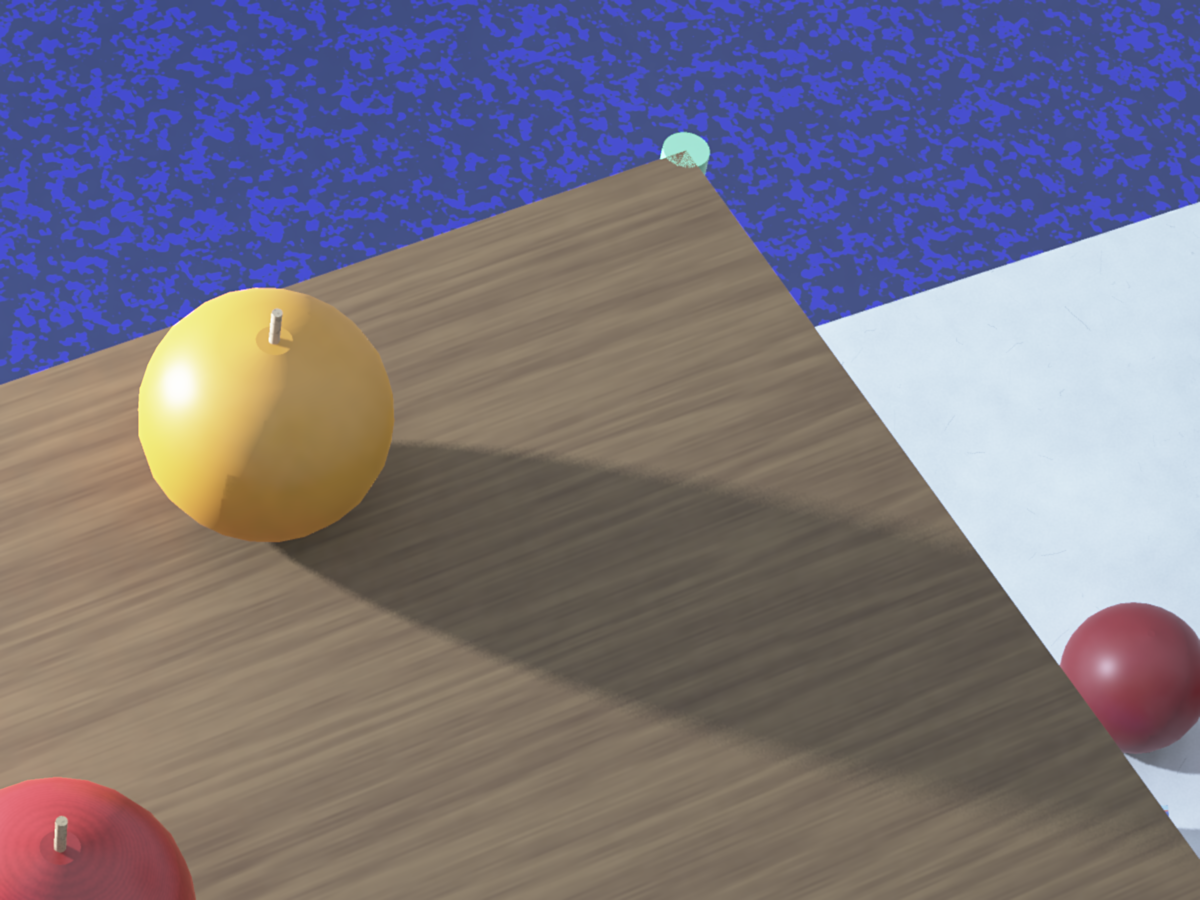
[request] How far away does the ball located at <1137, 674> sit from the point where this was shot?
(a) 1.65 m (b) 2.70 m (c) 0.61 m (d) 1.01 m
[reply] a
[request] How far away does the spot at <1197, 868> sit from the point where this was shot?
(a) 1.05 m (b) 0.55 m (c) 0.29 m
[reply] a
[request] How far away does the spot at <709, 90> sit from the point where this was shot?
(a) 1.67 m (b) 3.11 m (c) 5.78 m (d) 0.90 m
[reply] b
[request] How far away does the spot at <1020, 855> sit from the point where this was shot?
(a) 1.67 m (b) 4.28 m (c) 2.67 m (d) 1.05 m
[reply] d
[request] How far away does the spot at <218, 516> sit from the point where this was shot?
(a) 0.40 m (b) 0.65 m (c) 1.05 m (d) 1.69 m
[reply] c
